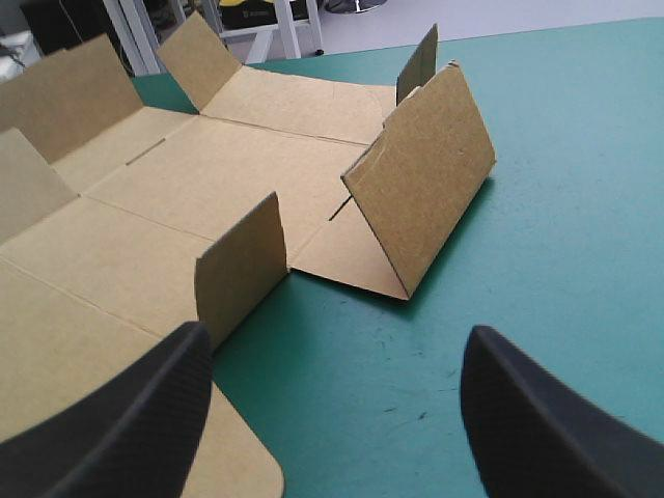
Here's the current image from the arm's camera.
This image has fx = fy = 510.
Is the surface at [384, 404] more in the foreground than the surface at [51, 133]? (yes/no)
Yes.
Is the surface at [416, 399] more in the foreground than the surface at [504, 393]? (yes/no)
No.
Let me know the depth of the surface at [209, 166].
21.0 inches.
